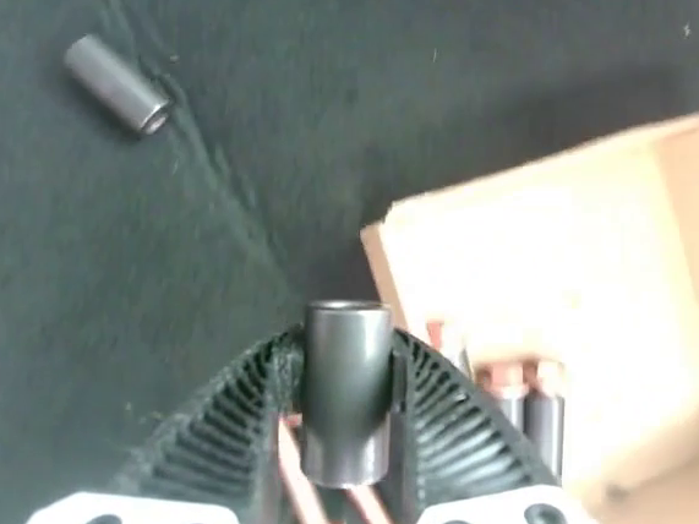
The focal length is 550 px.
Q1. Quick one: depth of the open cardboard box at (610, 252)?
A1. About 27.5 cm.

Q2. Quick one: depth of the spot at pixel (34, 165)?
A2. About 22.6 cm.

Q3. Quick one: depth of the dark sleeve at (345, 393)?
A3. About 11.9 cm.

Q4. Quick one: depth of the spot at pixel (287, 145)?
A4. About 24.8 cm.

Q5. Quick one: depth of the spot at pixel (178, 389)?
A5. About 23.1 cm.

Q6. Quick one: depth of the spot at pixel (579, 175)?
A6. About 27.3 cm.

